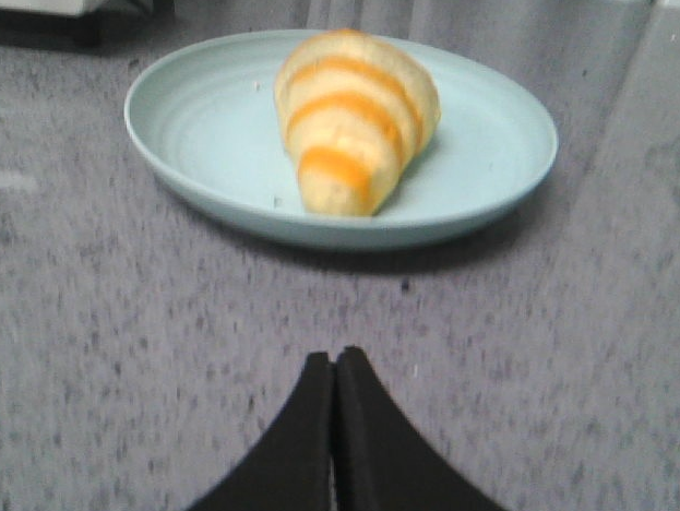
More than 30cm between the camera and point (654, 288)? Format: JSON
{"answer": false}

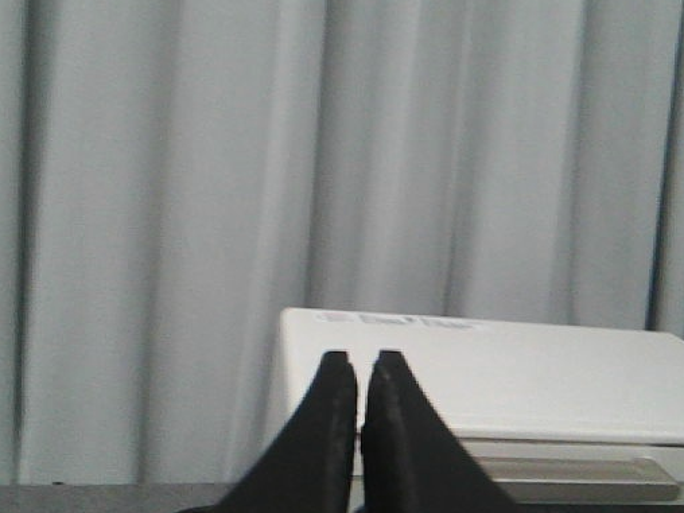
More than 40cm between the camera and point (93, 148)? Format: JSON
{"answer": true}

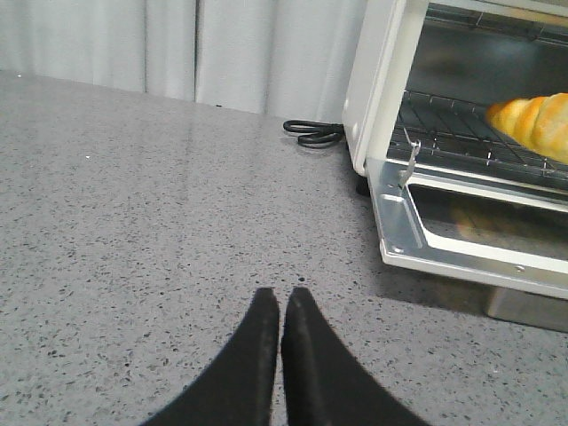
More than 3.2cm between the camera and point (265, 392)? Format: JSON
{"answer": true}

